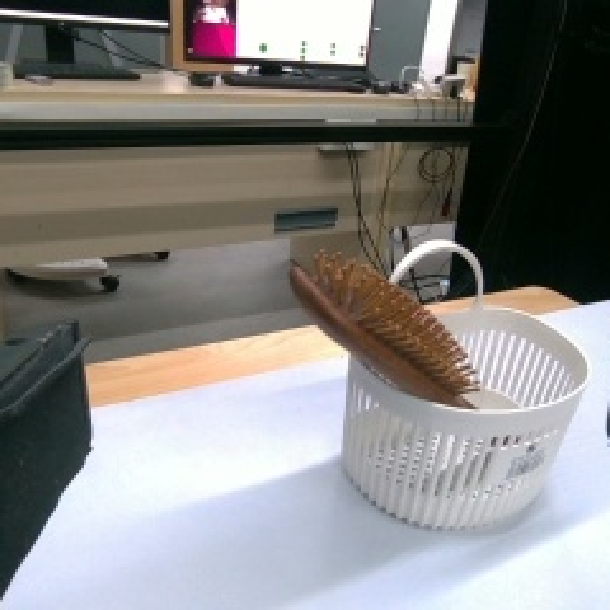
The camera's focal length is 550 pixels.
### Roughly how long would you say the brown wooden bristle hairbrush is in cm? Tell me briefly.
The physical length of the brown wooden bristle hairbrush comes to roughly 11.0 cm.

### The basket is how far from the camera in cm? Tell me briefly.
The basket lies at roughly 31.8 cm from the camera.

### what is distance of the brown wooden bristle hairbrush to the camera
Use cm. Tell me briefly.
The depth of the brown wooden bristle hairbrush is 28.2 cm.

